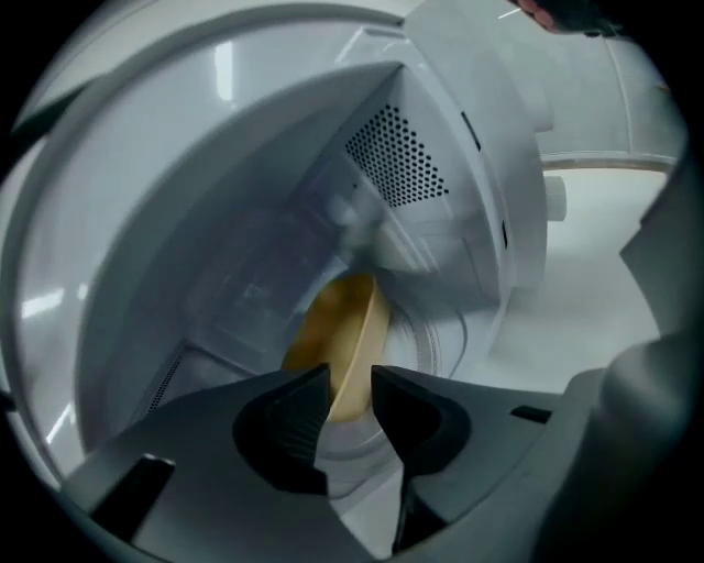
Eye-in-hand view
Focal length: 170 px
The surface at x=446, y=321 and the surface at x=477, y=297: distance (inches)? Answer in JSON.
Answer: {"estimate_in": 1.5}
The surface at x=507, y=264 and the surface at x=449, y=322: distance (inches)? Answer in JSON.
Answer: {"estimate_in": 3.0}
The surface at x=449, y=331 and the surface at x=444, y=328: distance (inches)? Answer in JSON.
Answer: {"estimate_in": 0.2}
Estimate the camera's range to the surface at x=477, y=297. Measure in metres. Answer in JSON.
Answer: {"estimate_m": 0.126}
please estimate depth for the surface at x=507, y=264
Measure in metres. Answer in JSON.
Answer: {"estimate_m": 0.107}
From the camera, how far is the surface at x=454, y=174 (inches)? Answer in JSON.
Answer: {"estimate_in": 2.8}
